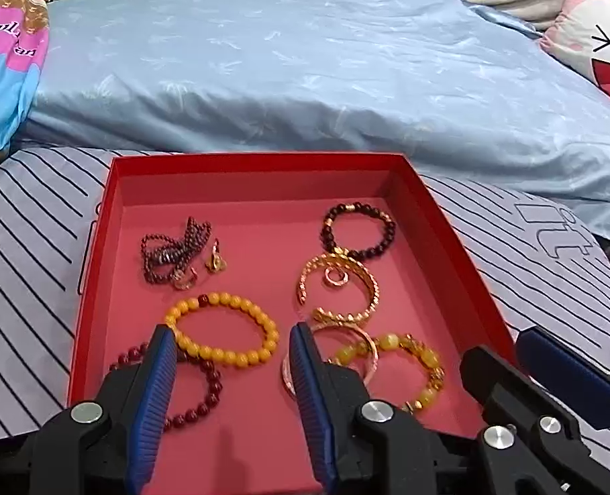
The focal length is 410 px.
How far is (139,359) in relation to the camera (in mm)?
226

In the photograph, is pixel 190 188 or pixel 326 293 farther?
pixel 190 188

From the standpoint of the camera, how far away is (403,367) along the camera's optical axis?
25.5cm

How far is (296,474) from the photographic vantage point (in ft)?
0.652

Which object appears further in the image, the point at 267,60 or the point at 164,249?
the point at 267,60

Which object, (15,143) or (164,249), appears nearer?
(164,249)

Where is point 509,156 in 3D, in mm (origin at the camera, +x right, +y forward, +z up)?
(261, 464, 107)

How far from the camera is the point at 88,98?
382 mm

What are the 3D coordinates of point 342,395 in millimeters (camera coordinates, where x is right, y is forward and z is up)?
(9, 90, -33)

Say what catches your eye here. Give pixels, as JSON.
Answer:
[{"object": "yellow bead bracelet", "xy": [223, 331]}, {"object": "dark red bead bracelet", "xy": [193, 387]}, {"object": "amber bracelet", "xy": [404, 371]}]

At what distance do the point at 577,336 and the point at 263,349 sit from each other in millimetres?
266

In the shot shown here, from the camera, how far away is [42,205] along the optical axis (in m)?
0.302

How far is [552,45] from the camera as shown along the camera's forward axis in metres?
0.885

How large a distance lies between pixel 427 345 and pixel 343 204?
138 millimetres

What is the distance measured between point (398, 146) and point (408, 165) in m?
0.121

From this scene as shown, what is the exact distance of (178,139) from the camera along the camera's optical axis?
1.378 ft

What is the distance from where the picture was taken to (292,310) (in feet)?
0.902

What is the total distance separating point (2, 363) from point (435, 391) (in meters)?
0.273
